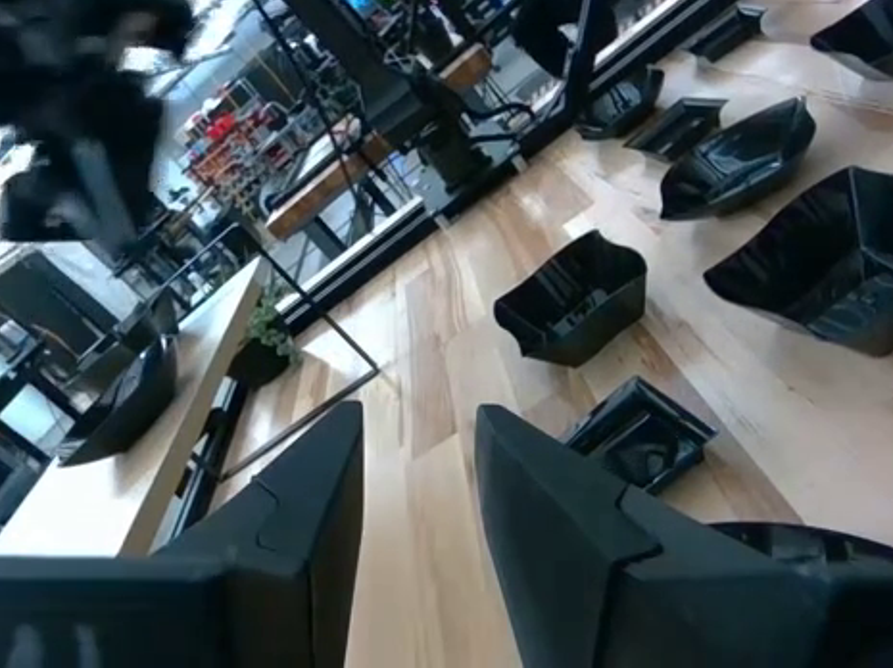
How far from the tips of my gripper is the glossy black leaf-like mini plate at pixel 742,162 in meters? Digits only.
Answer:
0.411
